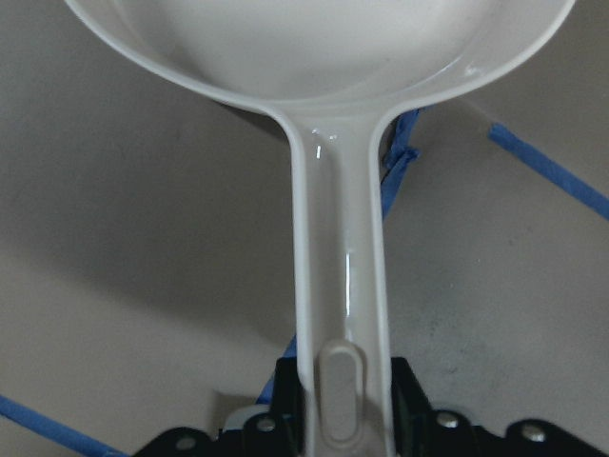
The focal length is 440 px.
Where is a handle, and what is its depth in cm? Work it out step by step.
Location: (341, 295)
Edges: (296, 288), (384, 285)
Span in pixels = sqrt((384 - 296)^2 + (288 - 285)^2) = 88 px
Actual span ≈ 2.9 cm
Distance = focal length * actual span / span in pixels = 440 * 2.9 / 88 = 14.5 cm
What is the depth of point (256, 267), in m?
0.222
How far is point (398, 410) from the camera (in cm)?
12.4
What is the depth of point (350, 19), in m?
0.202
